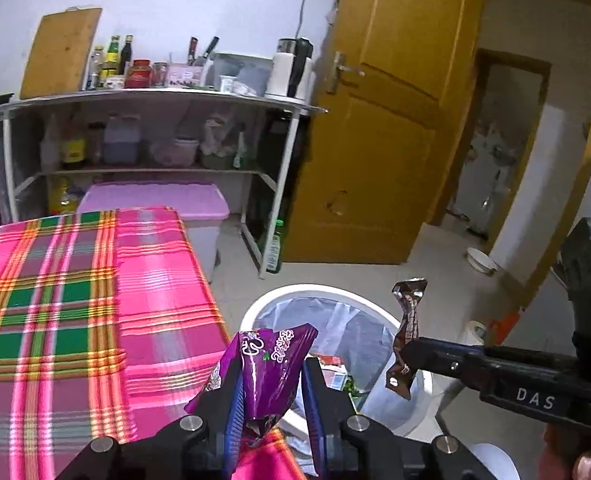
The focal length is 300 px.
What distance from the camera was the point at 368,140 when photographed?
1254mm

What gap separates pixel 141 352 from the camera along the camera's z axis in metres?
0.219

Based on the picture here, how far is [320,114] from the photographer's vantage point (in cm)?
112.1

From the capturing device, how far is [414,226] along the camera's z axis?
1.627m

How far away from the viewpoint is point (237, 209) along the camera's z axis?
1567mm

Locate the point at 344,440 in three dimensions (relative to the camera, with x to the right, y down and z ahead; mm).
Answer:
(15, 55, 69)

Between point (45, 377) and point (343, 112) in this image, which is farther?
point (343, 112)

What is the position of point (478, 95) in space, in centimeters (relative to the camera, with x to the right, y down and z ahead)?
(176.2, -147.7, 222.7)

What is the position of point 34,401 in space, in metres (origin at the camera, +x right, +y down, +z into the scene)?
(-0.204, 0.116, 0.137)

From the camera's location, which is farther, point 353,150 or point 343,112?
point 353,150

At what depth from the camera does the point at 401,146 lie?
132.6 cm

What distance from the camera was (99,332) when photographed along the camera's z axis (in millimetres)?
222

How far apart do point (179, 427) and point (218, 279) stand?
3.822 feet

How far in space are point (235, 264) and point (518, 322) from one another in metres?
1.117

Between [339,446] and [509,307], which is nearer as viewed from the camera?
[339,446]

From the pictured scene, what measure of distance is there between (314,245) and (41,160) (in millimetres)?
1311

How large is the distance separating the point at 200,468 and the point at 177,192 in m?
1.138

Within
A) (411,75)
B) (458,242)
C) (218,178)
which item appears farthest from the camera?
(458,242)

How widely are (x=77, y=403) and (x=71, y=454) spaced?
0.045m

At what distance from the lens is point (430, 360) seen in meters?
0.155

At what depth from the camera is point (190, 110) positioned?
1219 millimetres

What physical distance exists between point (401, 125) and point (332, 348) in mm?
1183

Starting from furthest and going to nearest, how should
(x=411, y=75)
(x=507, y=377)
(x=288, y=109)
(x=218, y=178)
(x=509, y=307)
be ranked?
(x=509, y=307), (x=218, y=178), (x=411, y=75), (x=288, y=109), (x=507, y=377)
